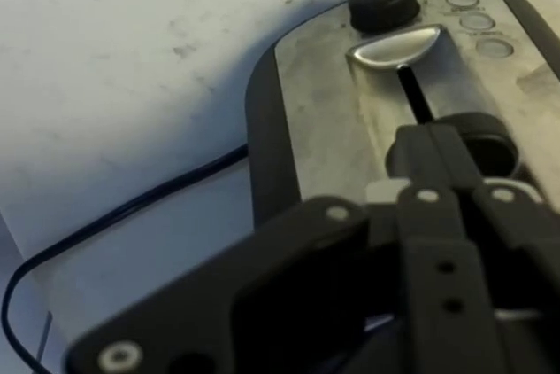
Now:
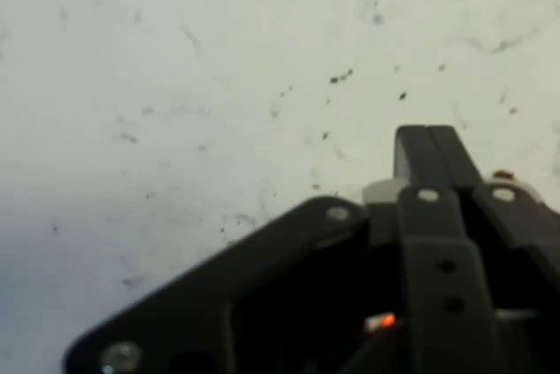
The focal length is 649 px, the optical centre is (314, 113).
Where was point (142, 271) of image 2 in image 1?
[195, 37]
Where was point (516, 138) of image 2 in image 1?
out of view
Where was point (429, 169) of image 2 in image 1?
on the gripper
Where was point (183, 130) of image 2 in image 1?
out of view
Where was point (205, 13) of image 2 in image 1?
out of view
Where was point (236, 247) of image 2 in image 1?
on the gripper
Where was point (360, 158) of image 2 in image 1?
out of view
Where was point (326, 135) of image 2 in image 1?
out of view
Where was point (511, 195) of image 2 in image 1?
on the gripper
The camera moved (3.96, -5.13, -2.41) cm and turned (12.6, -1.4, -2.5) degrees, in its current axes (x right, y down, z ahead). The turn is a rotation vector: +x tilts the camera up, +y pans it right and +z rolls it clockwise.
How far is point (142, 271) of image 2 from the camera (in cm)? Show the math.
Same point in image 1: (195, 37)
Lens distortion: small
With the camera's turn undone = (195, 37) rotated by (-12.6, 1.4, 2.5) degrees = (212, 176)
Parallax in y = 176 − 271 = -95 px
Pixels from centre = 176 − 113 = 63 px
Depth = (focal length × move down − pixels from centre × move ahead) / parallax = (649 × (-5.13) − 63 × (-2.41)) / (-95) = (-3329.37 − (-151.83)) / (-95) = -3177.54 / (-95) = 33.4 cm
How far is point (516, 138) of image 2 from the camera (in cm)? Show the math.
Same point in image 1: out of view, so can't triangulate
Estimated depth ≈ 32.7 cm
